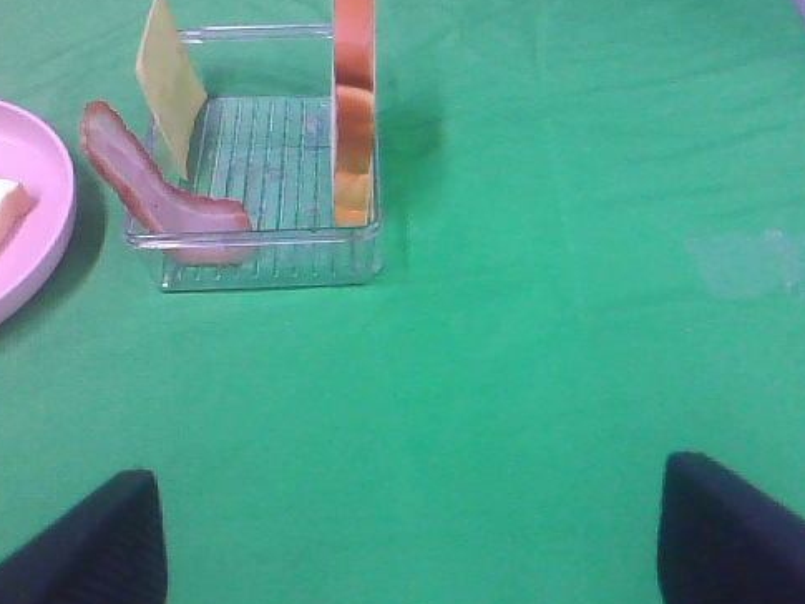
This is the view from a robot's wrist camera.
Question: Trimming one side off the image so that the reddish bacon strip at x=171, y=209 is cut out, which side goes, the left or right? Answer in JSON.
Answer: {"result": "left"}

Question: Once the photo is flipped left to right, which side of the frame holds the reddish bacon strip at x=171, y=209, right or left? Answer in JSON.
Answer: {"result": "right"}

